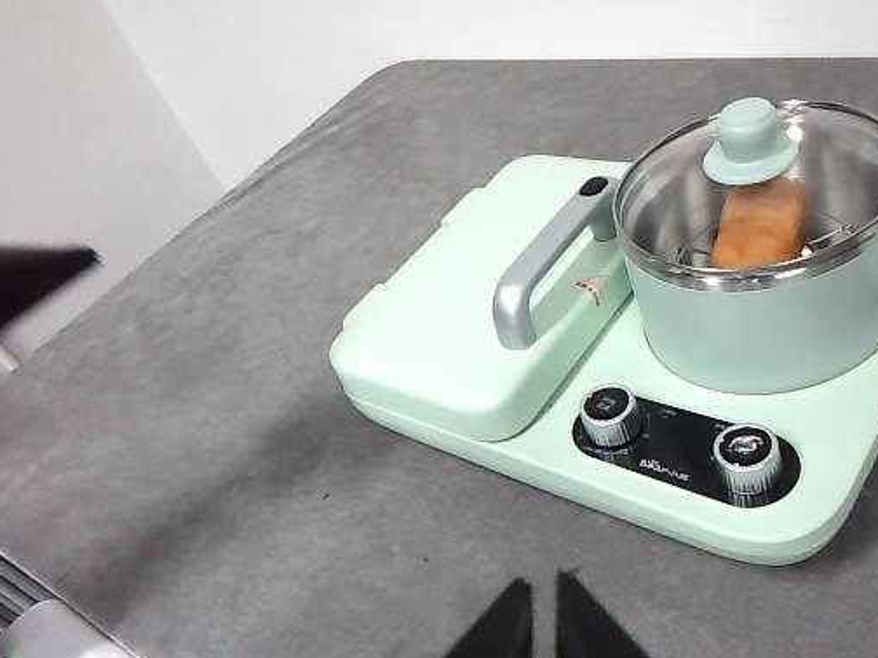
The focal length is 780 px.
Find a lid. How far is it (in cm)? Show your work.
Pixel: (762, 166)
Edge pixels: (763, 100), (763, 286)
Size in the image = 286 − 100 = 186 px
Real size ≈ 9.9 cm
Distance = focal length × real size ÷ size in the image = 780 × 9.9 ÷ 186 = 41.5 cm
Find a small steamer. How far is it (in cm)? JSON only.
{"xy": [753, 305], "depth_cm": 40.2}
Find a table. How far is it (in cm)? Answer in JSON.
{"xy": [230, 453], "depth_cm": 63.5}
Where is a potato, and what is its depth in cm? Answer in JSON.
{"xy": [758, 223], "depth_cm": 42.9}
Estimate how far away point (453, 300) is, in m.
0.540
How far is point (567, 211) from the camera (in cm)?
50.6
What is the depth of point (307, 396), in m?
0.655
